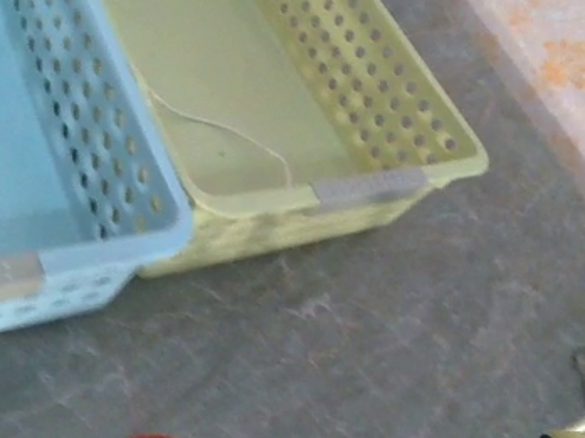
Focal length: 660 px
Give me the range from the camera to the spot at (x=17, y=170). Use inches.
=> about 12.4in
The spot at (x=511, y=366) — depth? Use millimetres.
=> about 442mm
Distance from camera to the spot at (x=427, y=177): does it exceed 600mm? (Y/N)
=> N
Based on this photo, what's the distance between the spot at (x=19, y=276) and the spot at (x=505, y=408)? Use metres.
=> about 0.319m
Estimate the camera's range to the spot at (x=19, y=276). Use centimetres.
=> about 20.1cm
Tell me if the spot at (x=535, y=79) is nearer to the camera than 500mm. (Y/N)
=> N
